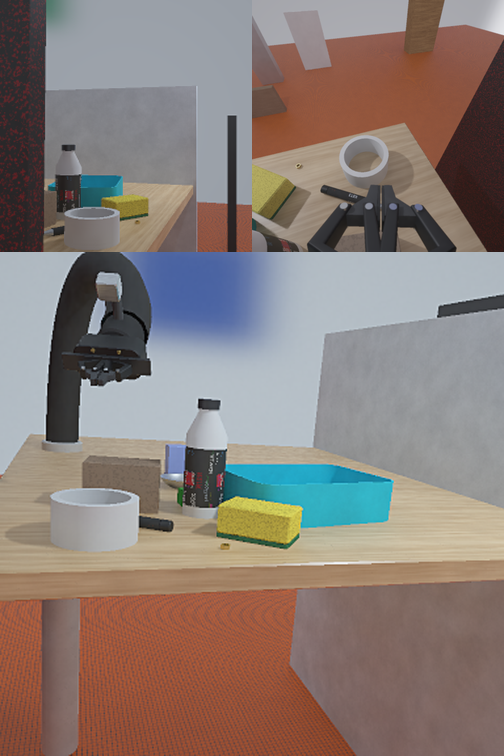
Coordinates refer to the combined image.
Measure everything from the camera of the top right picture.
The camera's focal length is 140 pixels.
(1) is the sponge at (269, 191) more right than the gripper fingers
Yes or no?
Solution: no
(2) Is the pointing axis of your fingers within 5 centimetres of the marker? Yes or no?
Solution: no
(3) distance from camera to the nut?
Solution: 31.2 centimetres
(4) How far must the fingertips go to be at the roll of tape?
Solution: 21.6 centimetres
